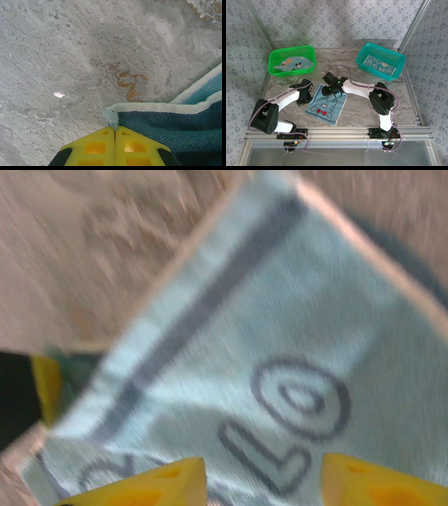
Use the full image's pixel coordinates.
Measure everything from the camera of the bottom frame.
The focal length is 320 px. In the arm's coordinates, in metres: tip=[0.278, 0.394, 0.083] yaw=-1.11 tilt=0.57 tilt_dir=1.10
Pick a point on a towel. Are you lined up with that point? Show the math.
Towel: pixel (324, 359)
Where the gripper would land: (306, 428)
Error right in the image ≈ 0.010 m
Error up in the image ≈ 0.032 m
Image right, in the arm's axes = (cos(yaw), sin(yaw)) = (cos(-1.11), sin(-1.11)) = (0.445, -0.896)
Image up, in the arm's axes = (-sin(yaw), cos(yaw)) = (0.896, 0.445)
Move = error right × image right + error up × image up = 0.010 × (0.445, -0.896) + 0.032 × (0.896, 0.445) = (0.033, 0.005) m
Target = tip + move = (0.278, 0.394) + (0.033, 0.005) = (0.311, 0.399) m
Distance to move = √(0.033² + 0.005²) = 0.033 m
Lined up (within 0.02 m)? 0.033 ≥ 0.02, so no
